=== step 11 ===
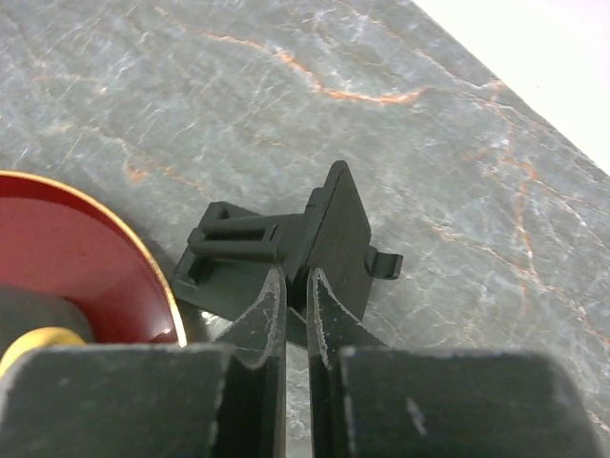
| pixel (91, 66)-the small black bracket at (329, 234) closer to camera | small black bracket at (329, 234) |
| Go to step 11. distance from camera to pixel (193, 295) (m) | 0.212 |
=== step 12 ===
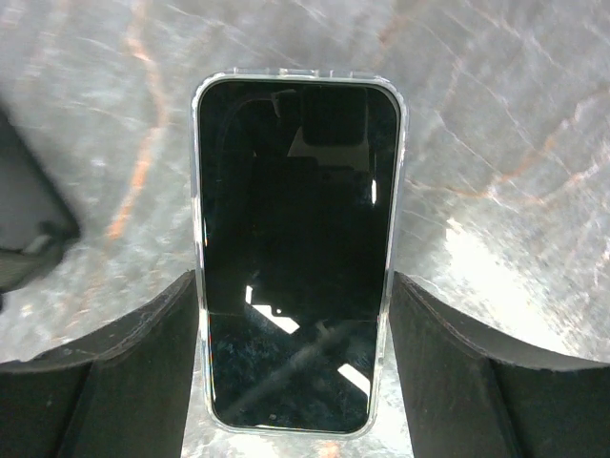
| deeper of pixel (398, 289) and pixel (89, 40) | pixel (89, 40) |
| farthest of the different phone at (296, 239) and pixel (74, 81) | pixel (74, 81) |
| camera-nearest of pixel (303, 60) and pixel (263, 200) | pixel (263, 200) |
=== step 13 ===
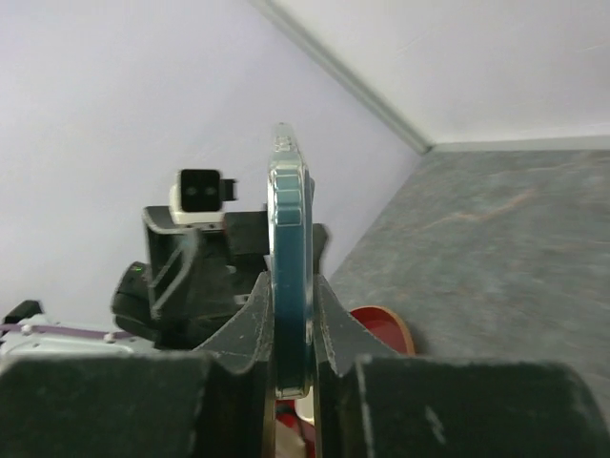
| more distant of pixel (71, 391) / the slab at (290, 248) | slab at (290, 248) |
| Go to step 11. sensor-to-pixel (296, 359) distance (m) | 0.235 |
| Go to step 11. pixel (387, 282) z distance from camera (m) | 0.247 |
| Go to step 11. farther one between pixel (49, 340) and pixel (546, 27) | pixel (546, 27) |
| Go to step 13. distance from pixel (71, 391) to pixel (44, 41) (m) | 0.877 |
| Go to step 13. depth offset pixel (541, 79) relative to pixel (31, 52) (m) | -0.261 |
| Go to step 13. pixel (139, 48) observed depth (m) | 0.718 |
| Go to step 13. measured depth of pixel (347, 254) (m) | 0.837 |
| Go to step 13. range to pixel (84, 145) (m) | 0.737 |
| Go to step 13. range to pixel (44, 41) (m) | 0.685 |
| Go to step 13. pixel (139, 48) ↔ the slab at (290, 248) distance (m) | 0.787 |
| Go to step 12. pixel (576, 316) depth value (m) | 0.162 |
